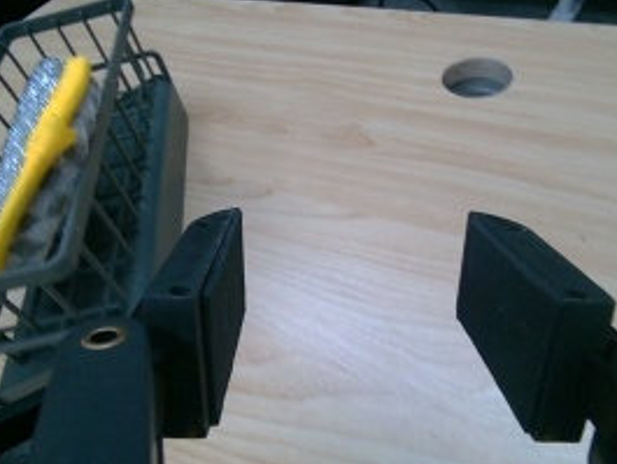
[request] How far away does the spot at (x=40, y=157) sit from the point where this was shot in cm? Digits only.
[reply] 19.3
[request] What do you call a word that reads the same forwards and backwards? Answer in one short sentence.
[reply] It is called a palindrome.
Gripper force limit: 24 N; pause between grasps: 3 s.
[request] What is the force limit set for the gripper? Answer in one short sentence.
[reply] The gripper's force limit is 24 N.
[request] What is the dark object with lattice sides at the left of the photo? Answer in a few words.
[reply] A plastic basket
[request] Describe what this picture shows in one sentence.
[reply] Two dark gripper jaws are held open above a light wood-grain table, with a dark basket holding a yellow item on the left and a round hole in the tabletop.
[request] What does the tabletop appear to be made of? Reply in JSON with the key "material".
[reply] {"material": "wood"}
